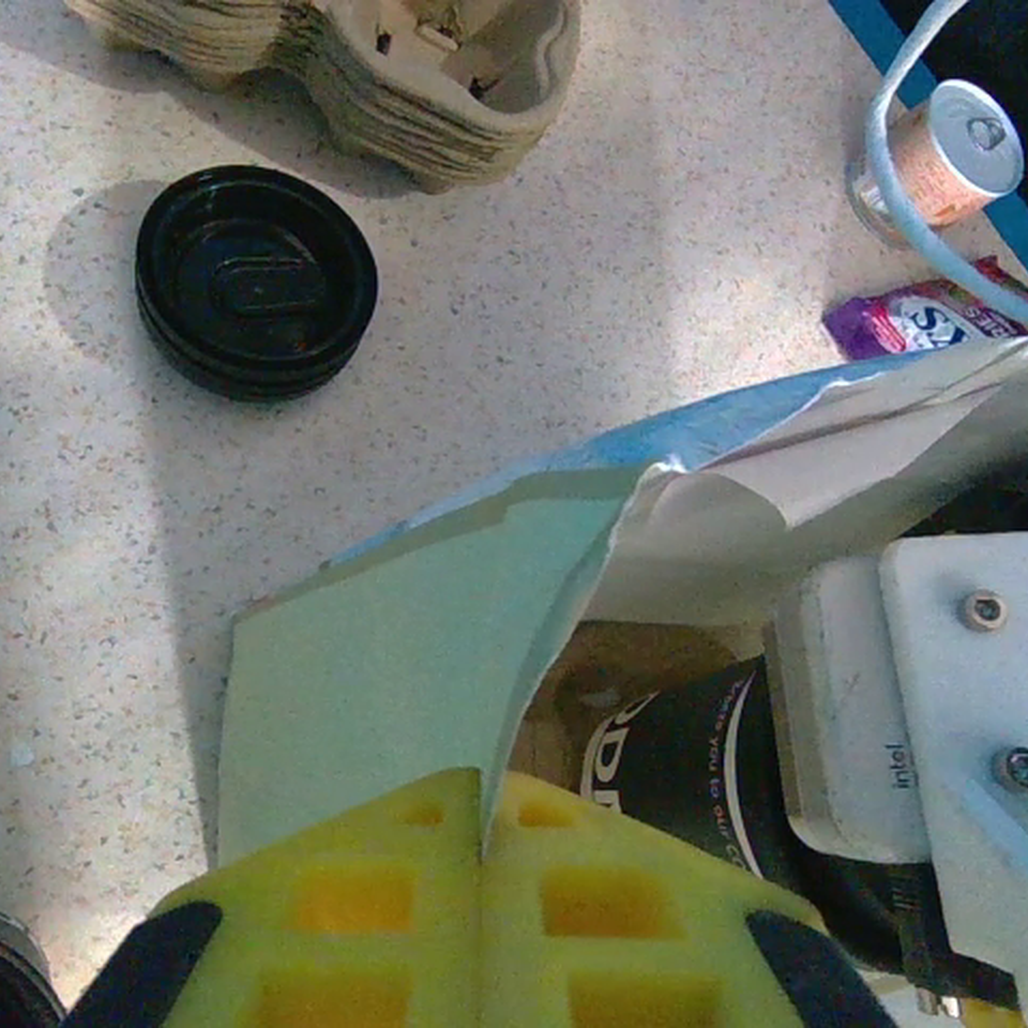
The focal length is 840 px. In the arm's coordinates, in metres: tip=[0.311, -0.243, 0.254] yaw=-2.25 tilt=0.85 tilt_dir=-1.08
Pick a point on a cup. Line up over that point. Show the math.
Cup: pixel (684, 750)
Going straight down, the gripper lands at: (236, 778)
Offset right in the image ~ 0.110 m
Offset up in the image ~ 0.009 m
Image right, in the arm's axes = (cos(yaw), sin(yaw)) = (cos(-2.25), sin(-2.25)) = (-0.628, -0.778)
Image up, in the arm's axes = (-sin(yaw), cos(yaw)) = (0.778, -0.628)
Move = offset right * image right + offset up * image up = 0.110 * (-0.628, -0.778) + 0.009 * (0.778, -0.628) = (-0.062, -0.091) m
Goal = tip + move = (0.311, -0.243) + (-0.062, -0.091) = (0.249, -0.334) m
Distance to move = sqrt((-0.062)**2 + (-0.091)**2) = 0.110 m
Already lined up (within 0.02 m)? 0.110 >= 0.02, so no
